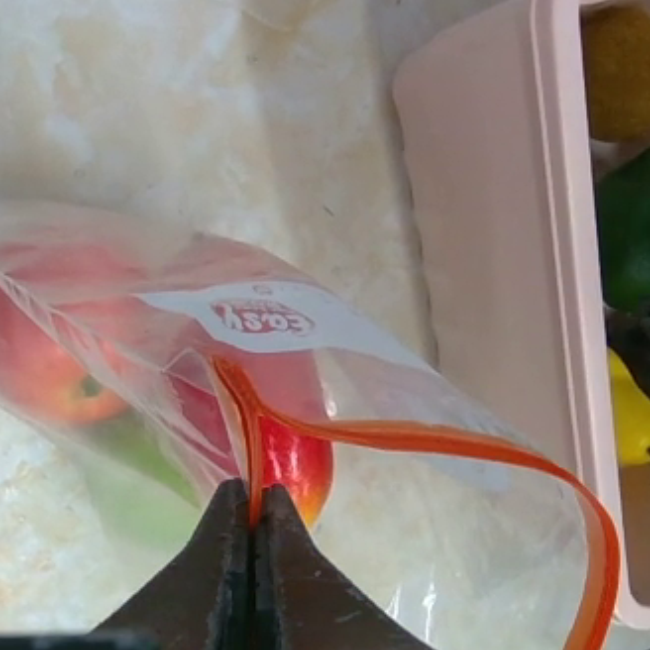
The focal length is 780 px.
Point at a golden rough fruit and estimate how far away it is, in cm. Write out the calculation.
Location: (631, 72)
Opposite edges: (623, 6), (636, 138)
Apparent span = √((636 - 623)² + (138 - 6)²) = 133 px
Real span ≈ 6.7 cm
Depth = focal length × real span / apparent span = 780 × 6.7 / 133 = 39.3 cm
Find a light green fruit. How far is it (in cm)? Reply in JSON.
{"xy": [119, 484], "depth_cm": 38.9}
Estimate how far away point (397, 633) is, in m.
0.082
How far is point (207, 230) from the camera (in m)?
0.377
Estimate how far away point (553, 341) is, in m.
0.314
